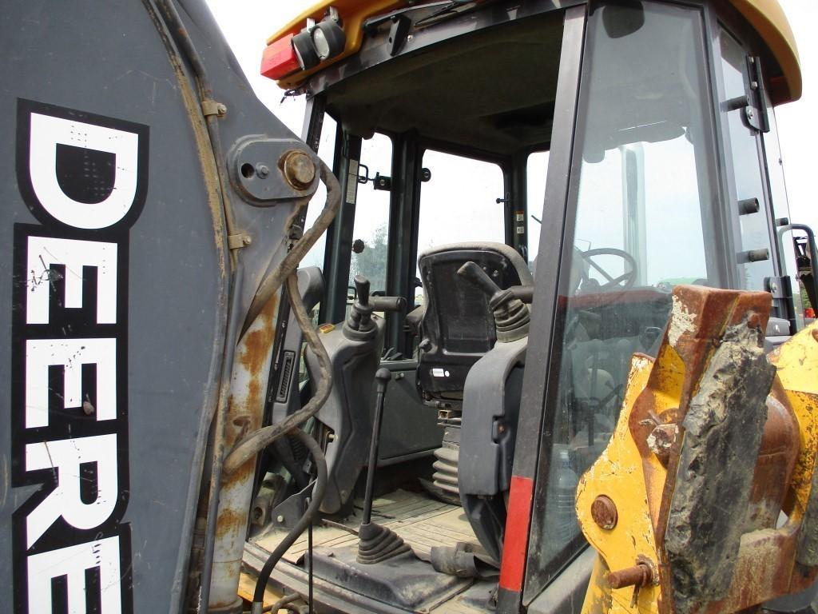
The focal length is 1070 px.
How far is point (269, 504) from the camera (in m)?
3.06
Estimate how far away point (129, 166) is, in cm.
176.7
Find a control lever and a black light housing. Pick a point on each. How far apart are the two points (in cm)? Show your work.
Control lever: pixel (368, 530), depth ≈ 274.8 cm
Black light housing: pixel (319, 41), depth ≈ 262.4 cm
Difference across the image ≈ 122.4 cm
Depth difference = 274.8 - 262.4 = 12.4 cm
Straight-line distance = √(difference across the image² + depth difference²) = √(122.4² + 12.4²) = 123.0 cm
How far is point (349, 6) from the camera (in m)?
2.55
